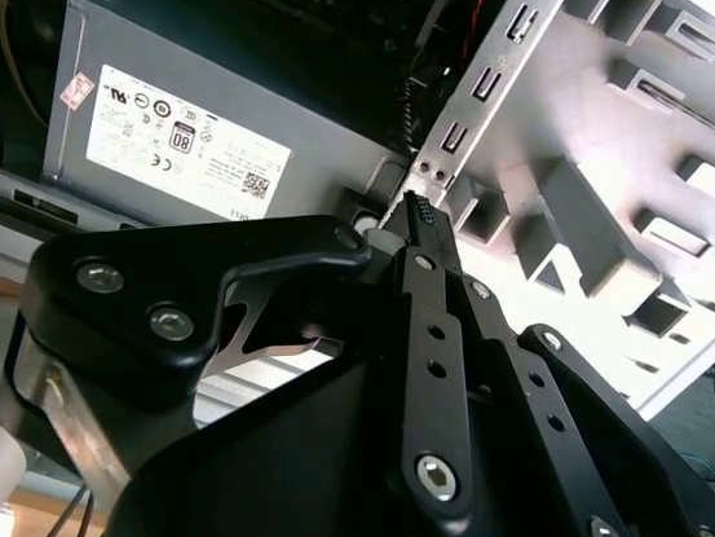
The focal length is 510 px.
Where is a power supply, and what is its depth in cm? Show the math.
Pixel: (164, 95)
Opposite edges: (56, 89), (396, 140)
Size in the image = sqrt((396 - 56)^2 + (140 - 89)^2) = 344 px
Real size ≈ 13.6 cm
Depth = focal length * real size / size in the image = 510 * 13.6 / 344 = 20.2 cm
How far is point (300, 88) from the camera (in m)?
0.215
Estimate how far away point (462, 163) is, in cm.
19.4
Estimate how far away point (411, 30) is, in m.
0.312
